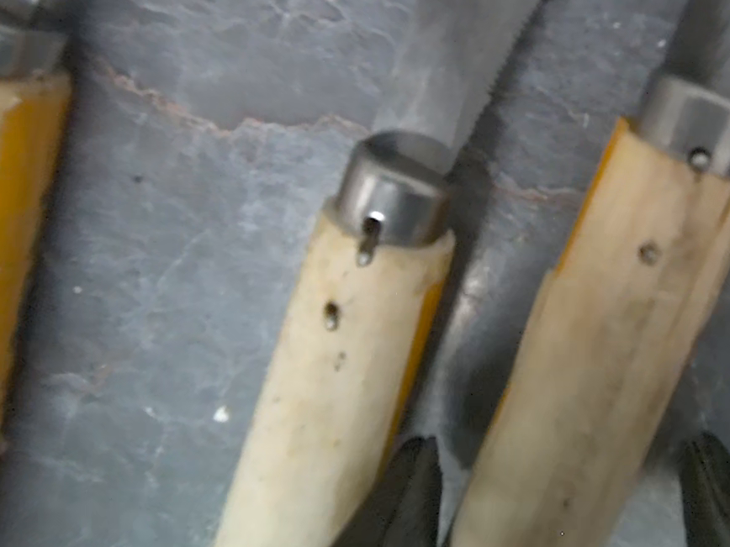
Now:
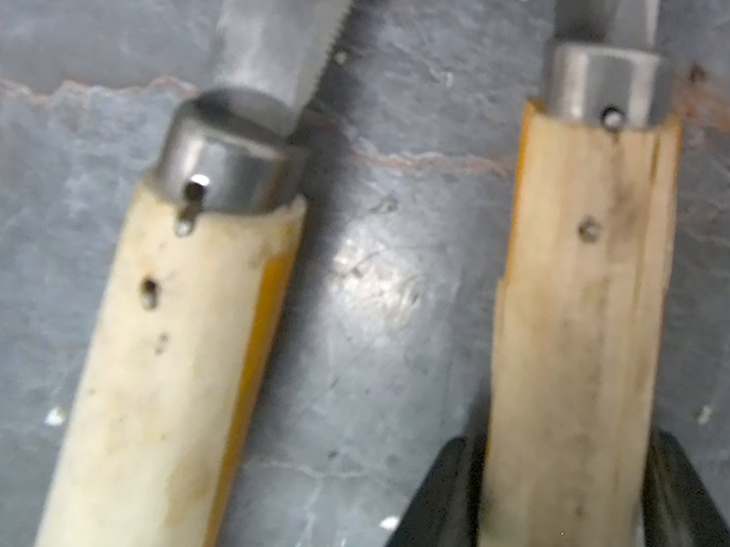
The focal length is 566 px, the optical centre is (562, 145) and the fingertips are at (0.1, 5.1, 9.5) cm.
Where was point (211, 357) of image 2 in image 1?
[378, 374]
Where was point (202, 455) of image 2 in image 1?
[364, 462]
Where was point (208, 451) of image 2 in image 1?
[368, 458]
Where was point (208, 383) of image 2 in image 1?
[373, 397]
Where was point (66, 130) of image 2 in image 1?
[243, 161]
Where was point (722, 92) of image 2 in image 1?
out of view
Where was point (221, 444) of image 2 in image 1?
[379, 453]
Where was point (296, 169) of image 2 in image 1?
[451, 205]
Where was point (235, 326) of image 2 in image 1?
[398, 347]
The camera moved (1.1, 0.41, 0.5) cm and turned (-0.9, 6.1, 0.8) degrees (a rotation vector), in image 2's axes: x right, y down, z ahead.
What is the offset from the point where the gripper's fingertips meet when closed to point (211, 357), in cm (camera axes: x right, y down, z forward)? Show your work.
Match in image 1: (378, 374)
Lens distortion: small
Corrected for the turn = (378, 374) rotated by (0.9, -6.1, -0.8) degrees = (313, 376)
Shift in x = 313 - 211 = 102 px
Pixels from centre = 313 - 562 = -249 px
Depth = (focal length * move right - pixels from centre * move ahead) / shift = (566 * 1.1 - (-249) * 0.5) / 102 = (622.6 - (-124.5)) / 102 = 747.1 / 102 = 7.3 cm
Right of the camera ~ -4.6 cm
Down from the camera ~ 2.6 cm
Offset = (right, down, depth) - fingertips = (-4.6, 2.6, 7.3) - (0.1, 5.1, 9.5) = (-4.7, -2.5, -2.2) cm
Is that point where the fingertips would close? no
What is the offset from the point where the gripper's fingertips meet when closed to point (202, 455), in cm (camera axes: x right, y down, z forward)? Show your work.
Match in image 1: (364, 462)
Lens distortion: small
Corrected for the turn = (364, 462) rotated by (0.9, -6.1, -0.8) degrees = (300, 467)
Shift in x = 300 - 202 = 98 px
Pixels from centre = 300 - 562 = -262 px
Depth = (focal length * move right - pixels from centre * move ahead) / shift = (566 * 1.1 - (-262) * 0.5) / 98 = (622.6 - (-131)) / 98 = 753.6 / 98 = 7.7 cm
Right of the camera ~ -4.9 cm
Down from the camera ~ 3.9 cm
Offset = (right, down, depth) - fingertips = (-4.9, 3.9, 7.7) - (0.1, 5.1, 9.5) = (-5.0, -1.2, -1.8) cm
Is that point where the fingertips would close? maybe
